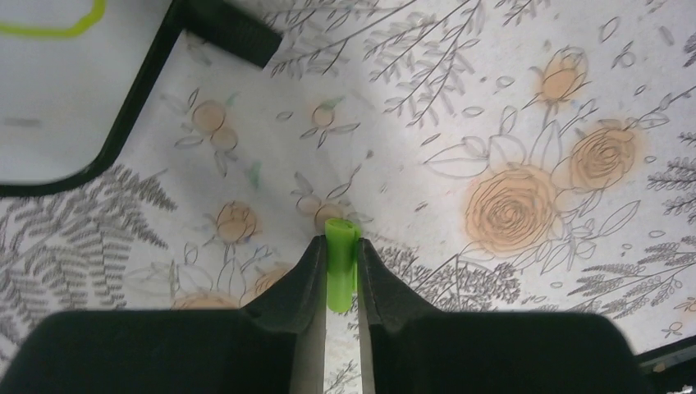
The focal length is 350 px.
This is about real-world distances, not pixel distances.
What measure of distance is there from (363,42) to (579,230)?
122 millimetres

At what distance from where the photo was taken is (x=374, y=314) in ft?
0.235

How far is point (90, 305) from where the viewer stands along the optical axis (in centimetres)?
16.0

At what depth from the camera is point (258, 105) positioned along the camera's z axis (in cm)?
13.1

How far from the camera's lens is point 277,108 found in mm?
132

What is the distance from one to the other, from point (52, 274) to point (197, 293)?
6.3cm

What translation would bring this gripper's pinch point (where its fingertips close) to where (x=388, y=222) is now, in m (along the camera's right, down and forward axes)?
(0.019, -0.010, 0.000)

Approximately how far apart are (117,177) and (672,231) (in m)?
0.238

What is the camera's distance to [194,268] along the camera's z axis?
0.155m

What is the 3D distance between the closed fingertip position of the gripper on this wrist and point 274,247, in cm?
3.0

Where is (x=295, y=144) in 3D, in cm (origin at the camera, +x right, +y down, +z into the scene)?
(-2.1, -2.2, 13.7)

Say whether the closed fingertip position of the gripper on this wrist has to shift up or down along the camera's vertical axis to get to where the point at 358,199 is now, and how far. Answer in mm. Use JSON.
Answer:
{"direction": "up", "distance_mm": 19}

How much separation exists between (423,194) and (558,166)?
0.184 feet

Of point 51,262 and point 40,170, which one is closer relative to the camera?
point 40,170

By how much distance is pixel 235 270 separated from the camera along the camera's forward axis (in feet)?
0.511

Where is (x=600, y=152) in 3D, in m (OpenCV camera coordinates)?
(0.102, -0.020, 0.142)

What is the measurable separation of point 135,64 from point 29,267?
4.55 inches

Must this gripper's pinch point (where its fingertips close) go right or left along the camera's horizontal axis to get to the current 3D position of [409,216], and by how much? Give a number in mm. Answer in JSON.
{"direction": "right", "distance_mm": 27}

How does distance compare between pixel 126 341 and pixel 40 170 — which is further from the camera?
pixel 40 170

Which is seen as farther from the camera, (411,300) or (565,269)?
(565,269)

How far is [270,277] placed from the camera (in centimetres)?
15.8

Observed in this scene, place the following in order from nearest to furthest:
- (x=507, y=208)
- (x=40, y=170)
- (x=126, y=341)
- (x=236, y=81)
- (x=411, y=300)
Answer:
(x=126, y=341) → (x=411, y=300) → (x=40, y=170) → (x=236, y=81) → (x=507, y=208)

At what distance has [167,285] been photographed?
157 mm

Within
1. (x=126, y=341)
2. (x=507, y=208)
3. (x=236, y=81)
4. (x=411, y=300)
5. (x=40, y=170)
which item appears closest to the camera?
(x=126, y=341)

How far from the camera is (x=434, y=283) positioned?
6.35 inches

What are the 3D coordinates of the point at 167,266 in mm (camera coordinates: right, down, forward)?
(-80, 29, 154)

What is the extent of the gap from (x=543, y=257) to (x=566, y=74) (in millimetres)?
78
